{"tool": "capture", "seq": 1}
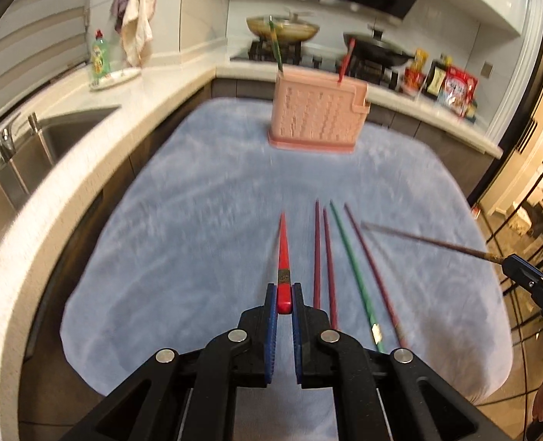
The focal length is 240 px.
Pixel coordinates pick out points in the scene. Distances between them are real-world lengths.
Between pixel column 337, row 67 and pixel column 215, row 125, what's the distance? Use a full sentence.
The Euclidean distance from pixel column 337, row 67 to pixel column 215, row 125 measures 0.623 m.
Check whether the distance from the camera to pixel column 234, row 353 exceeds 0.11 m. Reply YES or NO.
NO
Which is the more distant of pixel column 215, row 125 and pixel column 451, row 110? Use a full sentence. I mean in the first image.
Comparing pixel column 451, row 110 and pixel column 215, row 125, the more distant object is pixel column 451, row 110.
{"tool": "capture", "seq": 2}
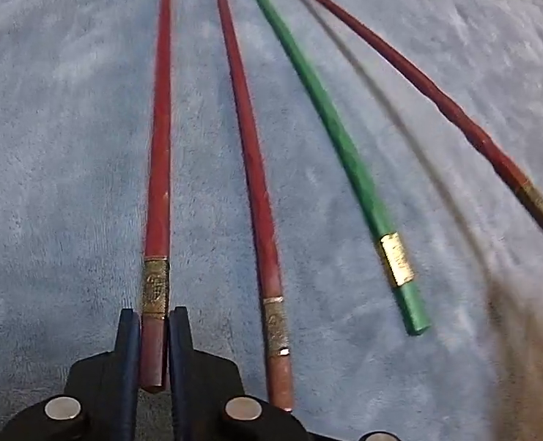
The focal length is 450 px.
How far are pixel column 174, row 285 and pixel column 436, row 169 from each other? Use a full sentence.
The distance of pixel column 174, row 285 from pixel column 436, row 169 is about 0.136 m.
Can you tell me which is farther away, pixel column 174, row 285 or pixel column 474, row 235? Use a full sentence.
Between pixel column 174, row 285 and pixel column 474, row 235, the object deeper in the scene is pixel column 474, row 235.
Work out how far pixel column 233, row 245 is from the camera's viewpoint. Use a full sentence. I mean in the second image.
Looking through the camera, pixel column 233, row 245 is about 0.164 m away.
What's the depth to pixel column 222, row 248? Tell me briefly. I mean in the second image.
The camera depth at pixel column 222, row 248 is 0.163 m.
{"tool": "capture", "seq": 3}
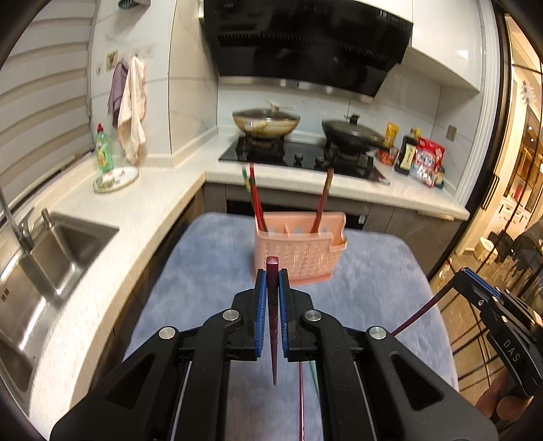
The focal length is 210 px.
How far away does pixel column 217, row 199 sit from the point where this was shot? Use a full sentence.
In this image, the depth of pixel column 217, row 199 is roughly 0.832 m.
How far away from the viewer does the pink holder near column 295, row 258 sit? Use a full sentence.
From the lens, the pink holder near column 295, row 258 is about 0.394 m away.
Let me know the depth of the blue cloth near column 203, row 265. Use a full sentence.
From the viewpoint of this photo, the blue cloth near column 203, row 265 is 0.465 m away.
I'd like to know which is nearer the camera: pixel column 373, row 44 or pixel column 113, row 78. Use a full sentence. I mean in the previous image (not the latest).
Looking at pixel column 373, row 44 and pixel column 113, row 78, the camera sits closer to pixel column 113, row 78.
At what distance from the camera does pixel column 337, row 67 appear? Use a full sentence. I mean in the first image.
By my estimate, pixel column 337, row 67 is 0.775 m from the camera.
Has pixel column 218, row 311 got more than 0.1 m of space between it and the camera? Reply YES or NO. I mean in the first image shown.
YES
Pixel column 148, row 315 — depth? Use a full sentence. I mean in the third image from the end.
By my estimate, pixel column 148, row 315 is 0.222 m from the camera.
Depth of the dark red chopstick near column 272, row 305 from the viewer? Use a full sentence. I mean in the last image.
From where the picture was taken, the dark red chopstick near column 272, row 305 is about 0.125 m away.
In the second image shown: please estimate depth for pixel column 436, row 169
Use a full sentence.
The distance from the camera to pixel column 436, row 169 is 0.209 m.
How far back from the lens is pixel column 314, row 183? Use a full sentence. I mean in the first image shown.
The image puts pixel column 314, row 183 at a depth of 0.392 m.
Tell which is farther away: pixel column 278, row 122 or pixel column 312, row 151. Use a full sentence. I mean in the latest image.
Comparing pixel column 278, row 122 with pixel column 312, row 151, the object at greater depth is pixel column 312, row 151.
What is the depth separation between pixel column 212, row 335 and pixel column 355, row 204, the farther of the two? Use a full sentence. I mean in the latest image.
Compared with pixel column 212, row 335, pixel column 355, row 204 is farther from the lens by 0.740 m.
